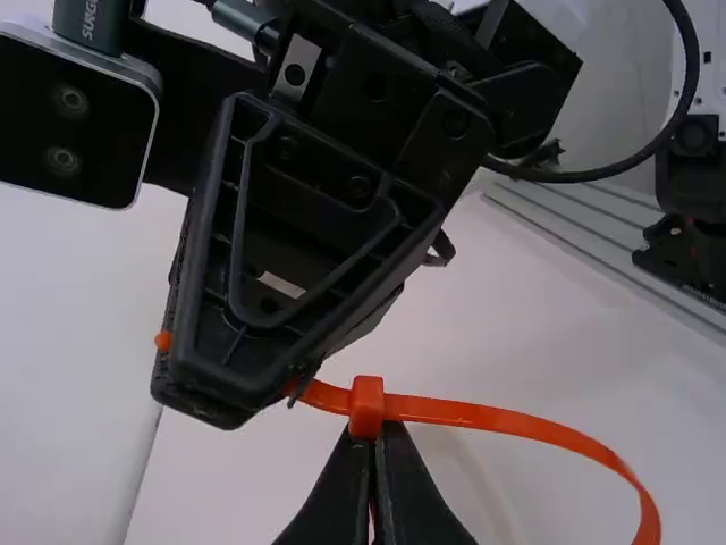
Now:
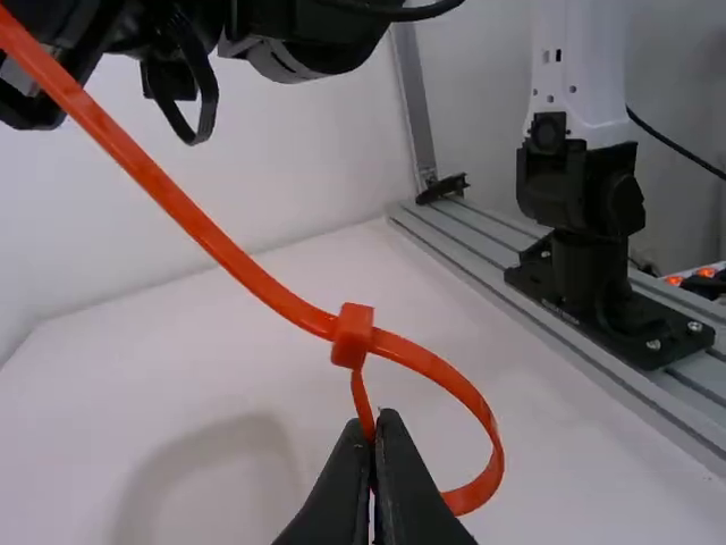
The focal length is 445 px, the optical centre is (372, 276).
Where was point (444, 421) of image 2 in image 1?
[598, 414]
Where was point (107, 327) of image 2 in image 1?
hidden
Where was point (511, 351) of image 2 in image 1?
[650, 336]
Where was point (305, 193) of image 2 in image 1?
hidden
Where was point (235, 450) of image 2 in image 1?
hidden
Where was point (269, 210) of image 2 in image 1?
hidden
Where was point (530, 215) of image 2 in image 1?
[669, 209]
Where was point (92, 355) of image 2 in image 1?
hidden
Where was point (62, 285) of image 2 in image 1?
hidden
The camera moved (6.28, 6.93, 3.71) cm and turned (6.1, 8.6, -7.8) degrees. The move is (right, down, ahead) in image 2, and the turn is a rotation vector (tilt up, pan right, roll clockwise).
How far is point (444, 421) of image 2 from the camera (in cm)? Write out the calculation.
Match in image 1: (598, 414)
Lens distortion: small
Without the rotation = (598, 414) rotated by (-6.1, -8.6, 7.8) degrees = (504, 483)
Shift in y = 483 - 421 = 62 px
Pixels from centre = 483 - 276 = 207 px
Depth = (focal length · move down - pixels from centre · move ahead) / shift = (445 · 6.93 - 207 · 3.71) / 62 = (3083.85 - 767.97) / 62 = 2315.88 / 62 = 37.4 cm
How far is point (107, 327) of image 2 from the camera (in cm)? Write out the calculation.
Match in image 1: hidden, so can't triangulate
Estimated depth ≈ 70.9 cm
